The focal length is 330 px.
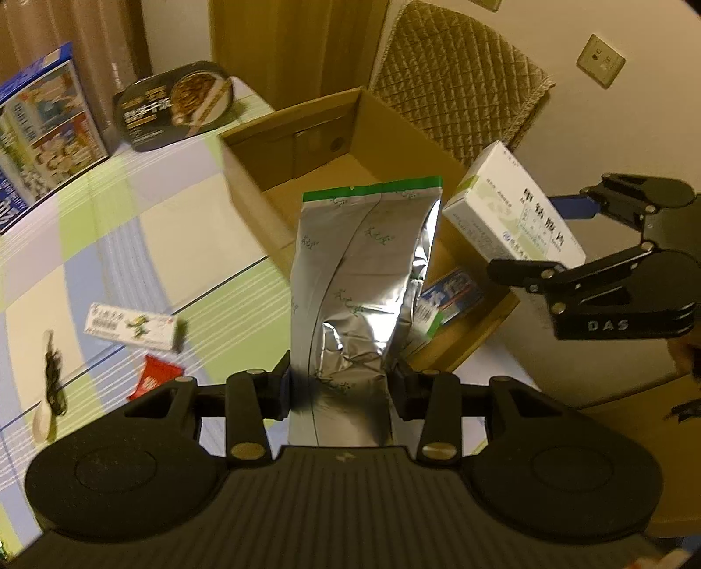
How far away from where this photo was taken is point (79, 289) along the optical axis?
30.8 centimetres

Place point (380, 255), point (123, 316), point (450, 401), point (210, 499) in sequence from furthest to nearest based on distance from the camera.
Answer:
point (123, 316) → point (380, 255) → point (450, 401) → point (210, 499)

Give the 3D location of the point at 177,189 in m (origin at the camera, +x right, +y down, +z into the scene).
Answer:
(-0.233, -0.129, 0.394)

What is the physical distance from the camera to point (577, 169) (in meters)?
0.541

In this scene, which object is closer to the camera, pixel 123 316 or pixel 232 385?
pixel 232 385

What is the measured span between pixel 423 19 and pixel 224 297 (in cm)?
73.5

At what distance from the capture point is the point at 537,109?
0.536 m

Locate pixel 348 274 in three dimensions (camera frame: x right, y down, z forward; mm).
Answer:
(1, -3, 122)

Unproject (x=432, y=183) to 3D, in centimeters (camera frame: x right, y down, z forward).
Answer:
(3.4, -3.9, 12.0)

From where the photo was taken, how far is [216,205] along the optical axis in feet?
1.292

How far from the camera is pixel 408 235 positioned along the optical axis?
11.8cm

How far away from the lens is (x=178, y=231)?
369mm

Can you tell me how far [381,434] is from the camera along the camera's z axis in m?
0.113

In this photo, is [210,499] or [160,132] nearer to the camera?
[210,499]

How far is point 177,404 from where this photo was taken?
7.6cm

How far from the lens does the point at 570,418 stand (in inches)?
2.42

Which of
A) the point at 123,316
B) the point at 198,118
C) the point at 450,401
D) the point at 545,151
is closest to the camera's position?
the point at 450,401

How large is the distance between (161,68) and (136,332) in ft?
4.248

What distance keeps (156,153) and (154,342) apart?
0.308 metres

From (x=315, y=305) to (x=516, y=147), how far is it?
0.726 metres

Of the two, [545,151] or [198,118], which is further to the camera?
[545,151]

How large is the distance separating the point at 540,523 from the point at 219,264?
1.241 ft

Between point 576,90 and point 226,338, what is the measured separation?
0.759m
